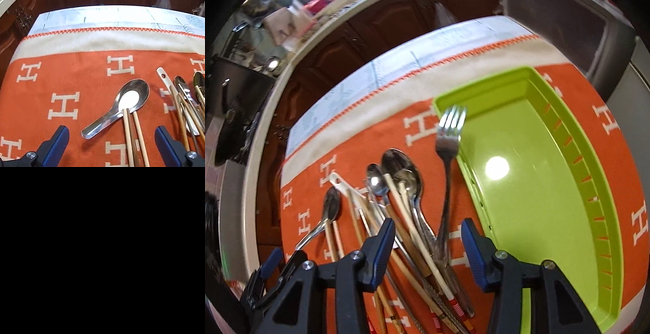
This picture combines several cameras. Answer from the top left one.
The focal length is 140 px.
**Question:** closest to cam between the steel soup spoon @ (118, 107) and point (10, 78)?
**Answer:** steel soup spoon @ (118, 107)

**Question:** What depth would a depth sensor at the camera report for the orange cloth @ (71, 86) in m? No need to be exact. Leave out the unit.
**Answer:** 0.22

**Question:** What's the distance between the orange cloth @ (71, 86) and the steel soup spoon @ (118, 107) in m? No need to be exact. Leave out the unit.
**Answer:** 0.08

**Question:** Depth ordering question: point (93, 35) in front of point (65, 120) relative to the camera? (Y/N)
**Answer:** N

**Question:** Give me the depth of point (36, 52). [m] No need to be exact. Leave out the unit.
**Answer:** 0.26

